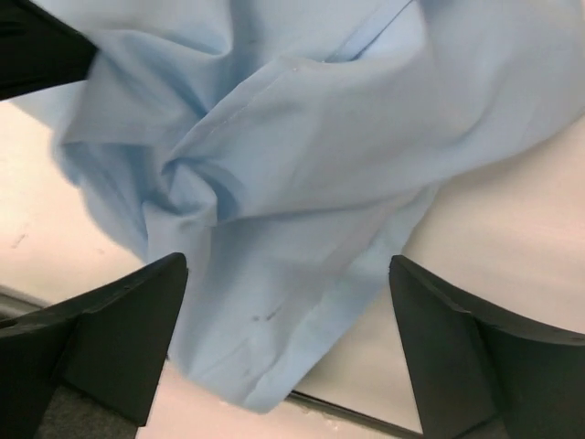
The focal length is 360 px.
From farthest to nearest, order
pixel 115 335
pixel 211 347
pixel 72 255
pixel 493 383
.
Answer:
pixel 72 255 > pixel 211 347 > pixel 115 335 > pixel 493 383

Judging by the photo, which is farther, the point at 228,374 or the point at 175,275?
the point at 228,374

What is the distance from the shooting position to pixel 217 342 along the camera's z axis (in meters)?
0.28

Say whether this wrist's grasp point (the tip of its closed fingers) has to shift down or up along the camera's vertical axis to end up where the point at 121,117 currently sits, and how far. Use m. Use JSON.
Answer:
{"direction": "up", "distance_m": 0.072}

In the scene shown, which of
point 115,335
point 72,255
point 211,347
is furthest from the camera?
point 72,255

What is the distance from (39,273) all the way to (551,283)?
56.7 cm

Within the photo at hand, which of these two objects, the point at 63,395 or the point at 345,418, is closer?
the point at 63,395

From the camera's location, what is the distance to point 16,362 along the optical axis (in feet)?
0.21

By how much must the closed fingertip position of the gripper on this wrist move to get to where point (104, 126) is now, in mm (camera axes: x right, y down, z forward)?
(-92, -67, 34)

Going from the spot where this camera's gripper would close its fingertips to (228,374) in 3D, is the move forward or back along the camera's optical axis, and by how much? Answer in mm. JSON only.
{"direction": "forward", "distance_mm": 133}

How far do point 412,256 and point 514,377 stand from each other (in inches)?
11.76

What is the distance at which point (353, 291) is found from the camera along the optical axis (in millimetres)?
298

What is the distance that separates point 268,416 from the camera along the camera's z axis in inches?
15.07

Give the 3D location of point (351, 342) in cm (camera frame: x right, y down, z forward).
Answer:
(5.6, 12.6, 36.6)

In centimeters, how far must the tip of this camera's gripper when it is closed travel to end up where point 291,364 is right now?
17.1

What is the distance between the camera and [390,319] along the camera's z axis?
0.36m

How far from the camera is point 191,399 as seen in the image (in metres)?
0.40

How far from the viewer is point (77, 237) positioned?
43.2 cm

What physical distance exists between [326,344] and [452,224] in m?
0.17

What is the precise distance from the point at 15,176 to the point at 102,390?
48.1 cm

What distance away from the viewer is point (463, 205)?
0.34m

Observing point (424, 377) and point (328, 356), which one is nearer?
point (424, 377)

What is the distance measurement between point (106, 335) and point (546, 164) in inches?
14.59

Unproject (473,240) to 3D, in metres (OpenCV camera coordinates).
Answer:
(0.168, 0.020, 0.339)

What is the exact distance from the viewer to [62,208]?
1.429ft

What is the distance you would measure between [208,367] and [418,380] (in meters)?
0.21

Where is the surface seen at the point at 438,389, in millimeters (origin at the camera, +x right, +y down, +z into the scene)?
(39, 46, 97)
